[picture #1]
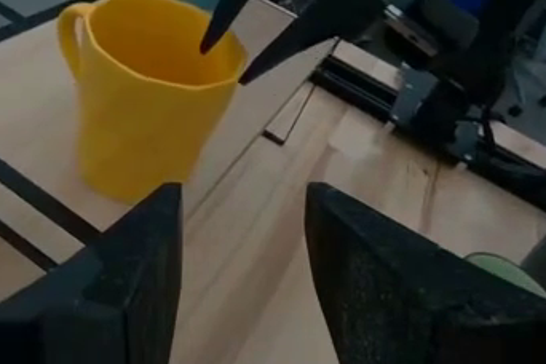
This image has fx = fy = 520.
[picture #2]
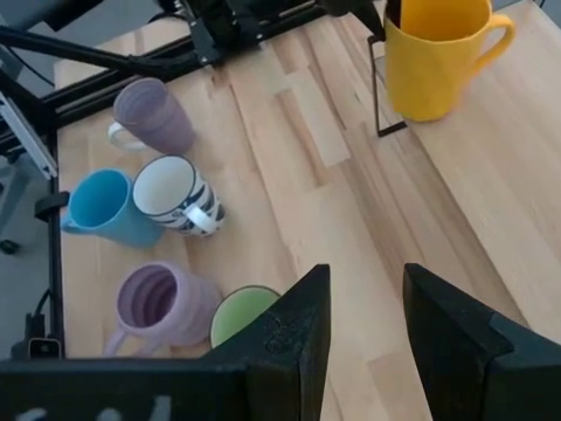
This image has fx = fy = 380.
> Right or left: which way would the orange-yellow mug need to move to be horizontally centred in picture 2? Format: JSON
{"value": "left"}
